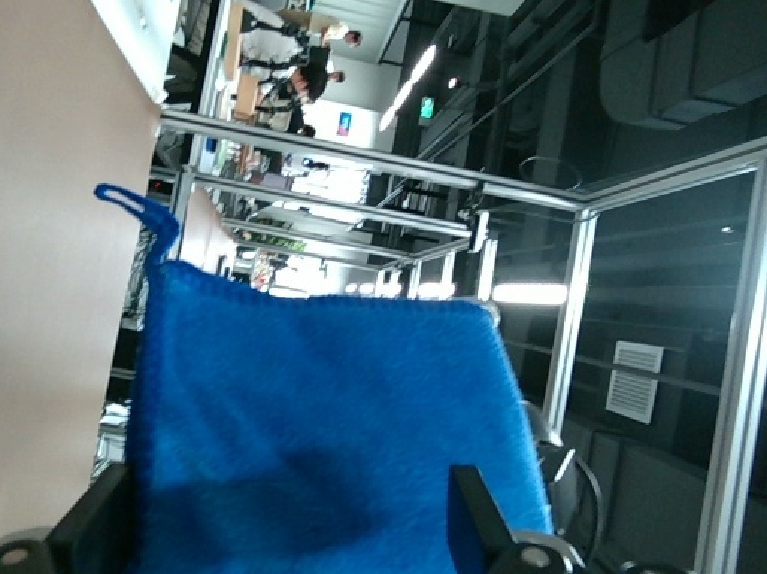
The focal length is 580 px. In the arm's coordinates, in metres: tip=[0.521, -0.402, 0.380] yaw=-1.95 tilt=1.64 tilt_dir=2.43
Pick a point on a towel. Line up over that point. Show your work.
Towel: pixel (300, 427)
Where the gripper would land: (293, 503)
Gap right in the picture ≈ 0.023 m
Gap up in the picture ≈ -0.006 m (as if seen from straight overhead; perspective puts the point's pixel above the landing spot)
Picture right, in the arm's axes = (cos(yaw), sin(yaw)) = (cos(-1.95), sin(-1.95)) = (-0.370, -0.929)
Picture up, in the arm's axes = (-sin(yaw), cos(yaw)) = (0.929, -0.370)
Move = gap right × picture right + gap up × picture up = 0.023 × (-0.370, -0.929) + (-0.006) × (0.929, -0.370) = (-0.014, -0.019) m
New position = tip + move = (0.521, -0.402) + (-0.014, -0.019) = (0.507, -0.421) m
Distance to move = √((-0.014)² + (-0.019)²) = 0.024 m
Lined up before moving (within 0.02 m)? 0.024 ≥ 0.02, so no
